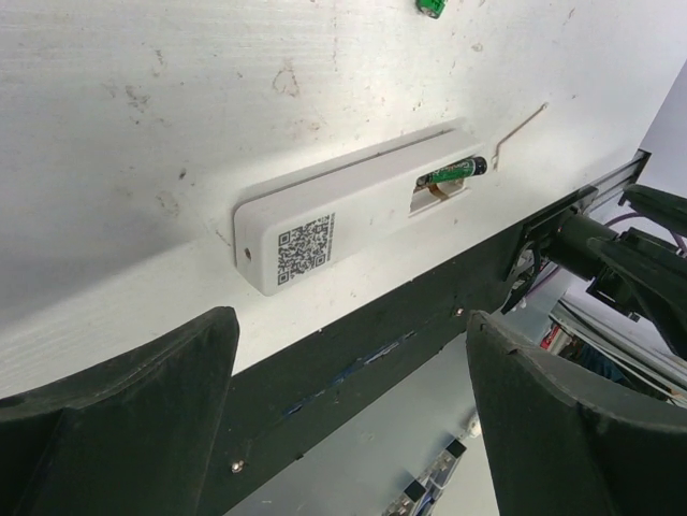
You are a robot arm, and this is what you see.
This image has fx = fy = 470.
- What margin of depth does the spot at pixel <519, 317> have over the spot at pixel <507, 461>? No need to be exact.
- 22 in
- Tell me if the spot at pixel <630, 63> is nearer to the camera than 9 in.
- no
- Depth-wise, the spot at pixel <146, 329> or the spot at pixel <415, 345>: which comes first?
- the spot at pixel <146, 329>
- Which is farther away in this picture, the spot at pixel <546, 37> or the spot at pixel <586, 431>?
- the spot at pixel <546, 37>
- The spot at pixel <519, 317> and the spot at pixel <586, 431>: distance? No need to be exact.
- 25 in
- Kindly provide the distance between the spot at pixel <146, 329> and the spot at pixel <415, 345>. No need to be exact.
- 10 in
